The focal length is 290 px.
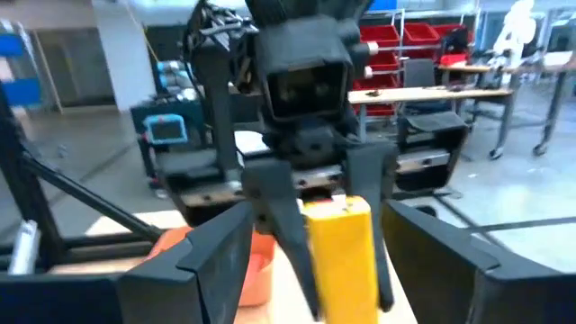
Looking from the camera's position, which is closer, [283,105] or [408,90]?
[283,105]

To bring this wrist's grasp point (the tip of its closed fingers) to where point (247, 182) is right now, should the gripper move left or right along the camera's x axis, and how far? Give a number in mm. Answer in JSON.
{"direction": "left", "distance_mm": 34}

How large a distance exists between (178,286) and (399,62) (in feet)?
16.349

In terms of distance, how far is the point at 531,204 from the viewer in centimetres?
229.6

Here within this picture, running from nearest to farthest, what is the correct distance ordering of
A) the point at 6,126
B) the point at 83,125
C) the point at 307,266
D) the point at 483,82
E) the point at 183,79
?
the point at 307,266, the point at 6,126, the point at 183,79, the point at 483,82, the point at 83,125

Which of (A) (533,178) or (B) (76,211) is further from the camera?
(A) (533,178)

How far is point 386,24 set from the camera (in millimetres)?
4555

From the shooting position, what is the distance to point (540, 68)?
2984mm

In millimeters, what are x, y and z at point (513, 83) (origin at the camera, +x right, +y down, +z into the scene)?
(2391, -864, 3081)

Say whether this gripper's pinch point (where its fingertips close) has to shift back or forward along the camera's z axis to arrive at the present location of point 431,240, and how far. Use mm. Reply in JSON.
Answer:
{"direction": "back", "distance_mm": 33}

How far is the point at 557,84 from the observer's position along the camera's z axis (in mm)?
3194

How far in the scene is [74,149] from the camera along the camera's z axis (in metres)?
3.996

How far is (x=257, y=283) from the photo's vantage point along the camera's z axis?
44.2cm

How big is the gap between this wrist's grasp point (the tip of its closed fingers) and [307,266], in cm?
4.0

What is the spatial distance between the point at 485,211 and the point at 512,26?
2.053 meters

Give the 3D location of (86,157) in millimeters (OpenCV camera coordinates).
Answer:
(-2598, -79, 3696)

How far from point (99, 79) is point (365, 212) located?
20.125 ft

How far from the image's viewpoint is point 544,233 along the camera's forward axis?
1.957m

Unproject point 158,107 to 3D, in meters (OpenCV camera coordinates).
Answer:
(-1.122, -0.485, 2.487)

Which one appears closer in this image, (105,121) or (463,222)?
(463,222)

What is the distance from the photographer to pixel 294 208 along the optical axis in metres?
0.156

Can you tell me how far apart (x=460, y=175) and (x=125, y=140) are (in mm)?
4390

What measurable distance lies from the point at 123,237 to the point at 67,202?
2.730 m

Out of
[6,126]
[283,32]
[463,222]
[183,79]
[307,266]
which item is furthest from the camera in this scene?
[183,79]

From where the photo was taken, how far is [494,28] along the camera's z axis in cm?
449.9

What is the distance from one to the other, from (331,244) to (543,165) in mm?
3854

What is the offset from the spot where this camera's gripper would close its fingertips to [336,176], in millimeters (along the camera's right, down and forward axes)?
(19, -10, 76)
